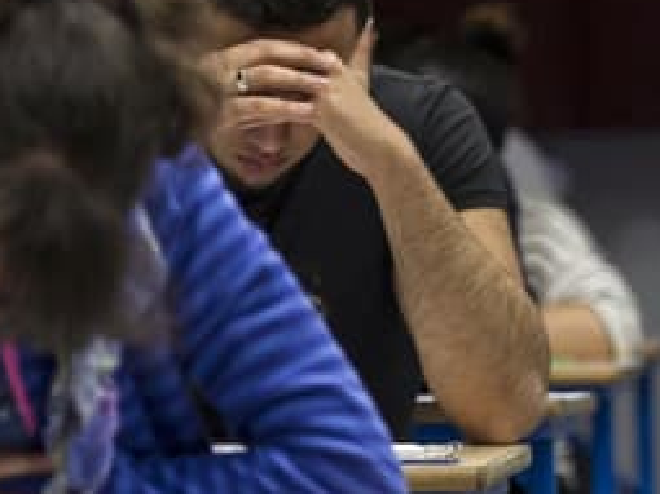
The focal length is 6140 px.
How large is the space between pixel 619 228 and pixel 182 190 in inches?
294

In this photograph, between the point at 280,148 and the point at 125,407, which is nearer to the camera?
the point at 125,407

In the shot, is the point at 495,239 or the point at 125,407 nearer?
the point at 125,407

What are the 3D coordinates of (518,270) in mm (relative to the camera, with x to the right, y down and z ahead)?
(239, 30, 7793)

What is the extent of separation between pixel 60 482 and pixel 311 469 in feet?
0.62

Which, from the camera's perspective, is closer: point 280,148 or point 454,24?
point 280,148

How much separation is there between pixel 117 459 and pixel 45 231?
68cm

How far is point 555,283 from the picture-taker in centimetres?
1027

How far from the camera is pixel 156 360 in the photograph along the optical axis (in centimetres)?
476

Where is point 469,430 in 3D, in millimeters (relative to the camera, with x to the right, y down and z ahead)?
(156, 205, 6866)

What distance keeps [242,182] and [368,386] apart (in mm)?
302

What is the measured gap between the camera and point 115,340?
14.7ft

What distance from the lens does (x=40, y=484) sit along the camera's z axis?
4666 mm

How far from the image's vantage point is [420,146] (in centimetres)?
773

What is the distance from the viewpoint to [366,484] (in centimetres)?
462

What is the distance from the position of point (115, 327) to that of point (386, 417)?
2679 mm

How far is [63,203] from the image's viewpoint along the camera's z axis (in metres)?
4.06

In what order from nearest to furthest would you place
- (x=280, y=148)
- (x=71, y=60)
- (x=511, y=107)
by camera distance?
(x=71, y=60)
(x=280, y=148)
(x=511, y=107)

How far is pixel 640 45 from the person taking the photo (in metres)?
11.5

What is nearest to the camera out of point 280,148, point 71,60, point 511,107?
point 71,60

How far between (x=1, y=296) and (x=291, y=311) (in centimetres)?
71

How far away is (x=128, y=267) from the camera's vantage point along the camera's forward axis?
168 inches

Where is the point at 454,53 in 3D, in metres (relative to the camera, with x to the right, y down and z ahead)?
(0.21, -0.33, 10.39)
